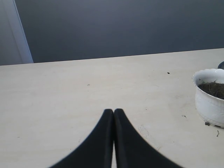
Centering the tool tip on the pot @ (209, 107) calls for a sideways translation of 19.7 cm right.
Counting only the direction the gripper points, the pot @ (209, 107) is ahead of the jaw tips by 20.7 cm.
